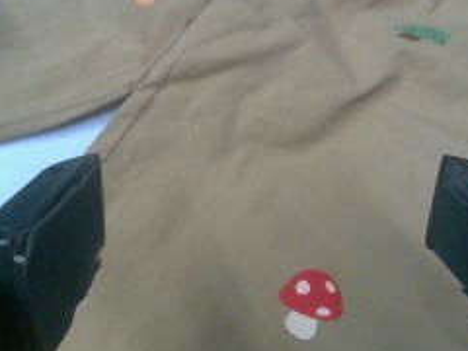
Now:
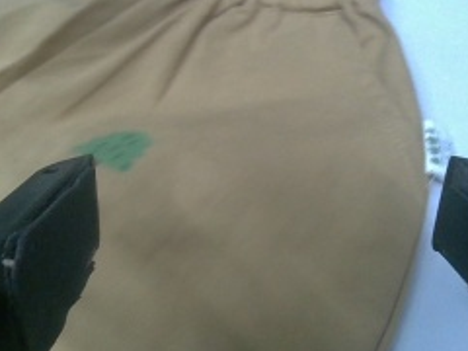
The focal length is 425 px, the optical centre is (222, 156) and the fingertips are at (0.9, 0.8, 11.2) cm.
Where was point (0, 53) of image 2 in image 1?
out of view
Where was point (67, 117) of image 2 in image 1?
[372, 7]
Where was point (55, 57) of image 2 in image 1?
out of view
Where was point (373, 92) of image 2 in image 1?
out of view
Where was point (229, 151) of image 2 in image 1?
out of view
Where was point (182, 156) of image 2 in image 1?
out of view
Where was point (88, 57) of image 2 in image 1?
out of view
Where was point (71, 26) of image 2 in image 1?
out of view
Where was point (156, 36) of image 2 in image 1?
out of view
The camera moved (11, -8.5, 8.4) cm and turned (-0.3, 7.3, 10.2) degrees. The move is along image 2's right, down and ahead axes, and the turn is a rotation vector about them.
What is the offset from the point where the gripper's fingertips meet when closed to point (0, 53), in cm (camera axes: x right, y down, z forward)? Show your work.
In image 1: out of view, so can't triangulate
Estimated depth: about 19.7 cm
Right of the camera = (x - centre x) * depth / focal length = (0 - 222) * 19.7 / 425 = -10.3 cm
Down from the camera = (y - centre y) * depth / focal length = (53 - 156) * 19.7 / 425 = -4.8 cm
Offset = (right, down, depth) - fingertips = (-10.3, -4.8, 19.7) - (0.9, 0.8, 11.2) = (-11.2, -5.6, 8.5) cm
Is that point where the fingertips would close? no
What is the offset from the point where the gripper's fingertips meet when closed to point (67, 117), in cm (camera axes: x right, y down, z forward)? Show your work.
In image 1: (372, 7)
Lens distortion: small
With the camera's turn undone = (372, 7) rotated by (0.3, -7.3, -10.2) degrees = (286, -10)
Shift in x = 286 - 67 = 219 px
Pixels from centre = 286 - 222 = 64 px
Depth = (focal length * move right - pixels from centre * move ahead) / shift = (425 * 11 - 64 * 8.4) / 219 = (4675 - 537.6) / 219 = 4137.4 / 219 = 18.9 cm
Right of the camera = (x - centre x) * depth / focal length = (67 - 222) * 18.9 / 425 = -6.9 cm
Down from the camera = (y - centre y) * depth / focal length = (117 - 156) * 18.9 / 425 = -1.7 cm
Offset = (right, down, depth) - fingertips = (-6.9, -1.7, 18.9) - (0.9, 0.8, 11.2) = (-7.8, -2.5, 7.7) cm
Is that point where the fingertips would close? no
